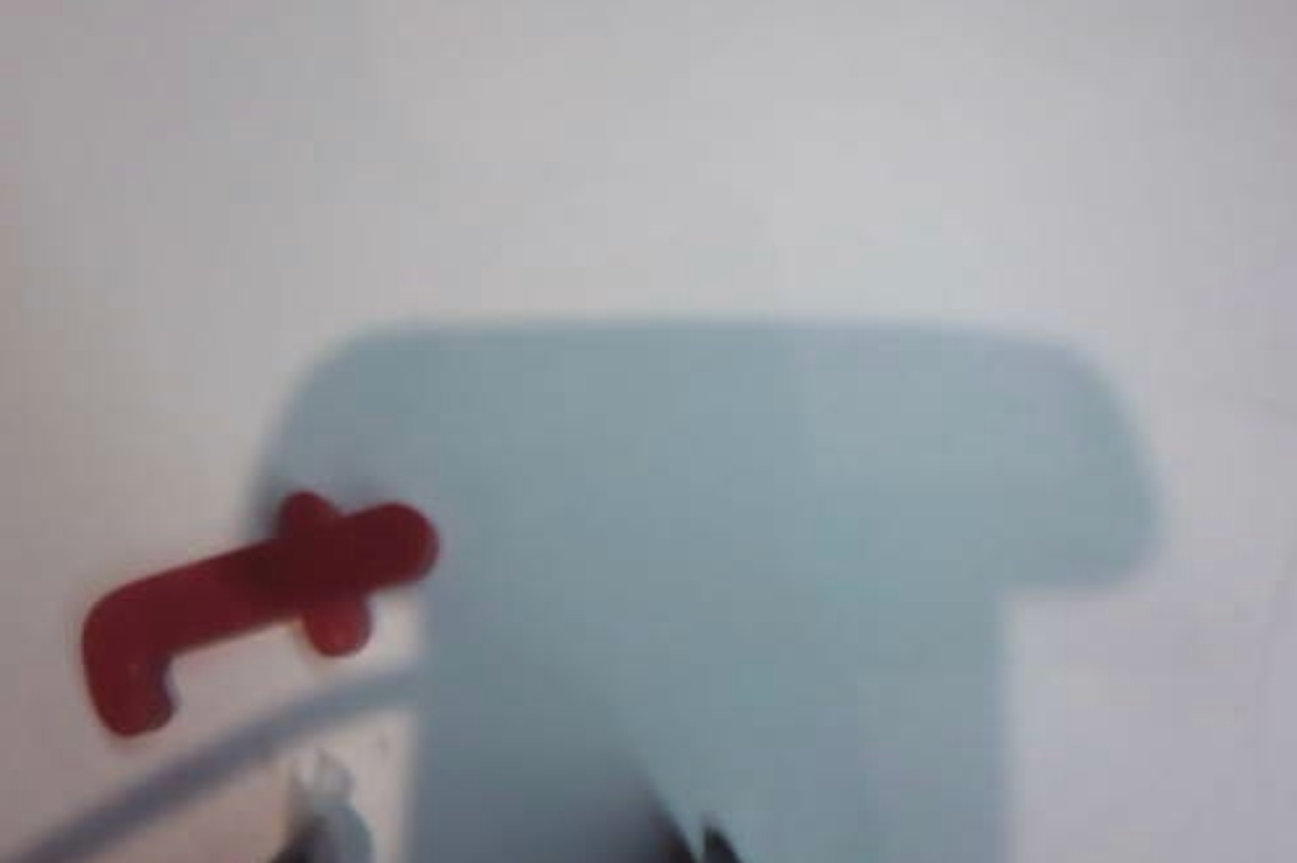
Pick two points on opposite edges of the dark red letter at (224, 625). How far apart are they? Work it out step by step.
True size ≈ 3.3 cm
Edge pixels: (90, 698), (424, 518)
Size in the image = √((424 − 90)² + (698 − 518)²) = 379 px
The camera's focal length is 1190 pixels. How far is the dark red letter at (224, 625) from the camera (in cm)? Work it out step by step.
Depth = focal length × true size / size in the image = 1190 × 3.3 / 379 = 10.4 cm
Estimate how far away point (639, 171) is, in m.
0.12
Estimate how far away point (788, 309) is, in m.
0.12
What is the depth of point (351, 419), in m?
0.11
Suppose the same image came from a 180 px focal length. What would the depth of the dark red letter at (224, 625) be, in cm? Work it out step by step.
Depth = focal length × true size / size in the image = 180 × 3.3 / 379 = 1.6 cm
